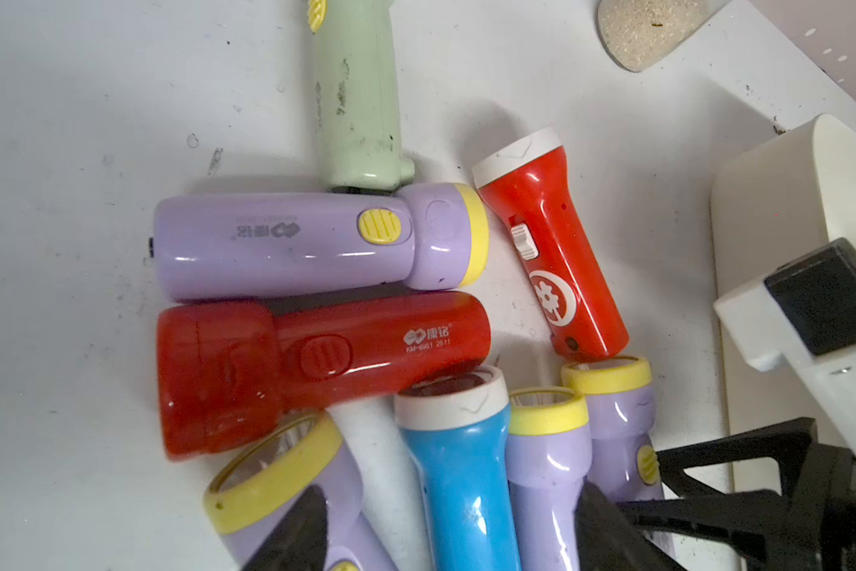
[request] Range to the lilac flashlight at 235,245 (cm)?
[reply] 13.6 cm, roughly.
[request] What's the end-to-end length of the lilac flashlight at 235,245 (cm)?
[reply] Probably 11.8 cm.
[request] How far away does the red flashlight at 247,364 sit from the point where this was shot (cm)?
[reply] The camera is 12.6 cm from the red flashlight at 247,364.
